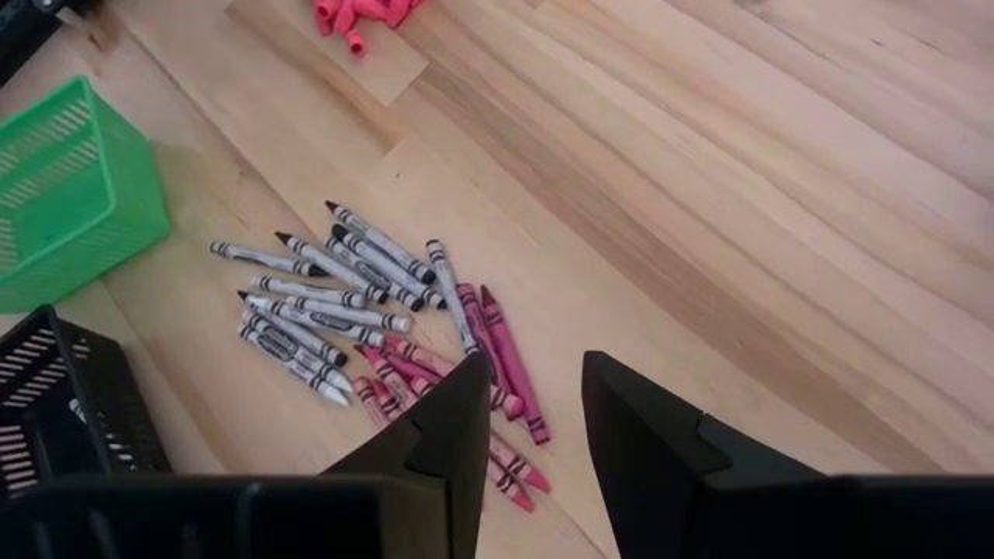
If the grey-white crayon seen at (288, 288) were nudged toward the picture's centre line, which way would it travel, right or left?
Right.
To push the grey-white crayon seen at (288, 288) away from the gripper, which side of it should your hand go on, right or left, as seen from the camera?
Right.
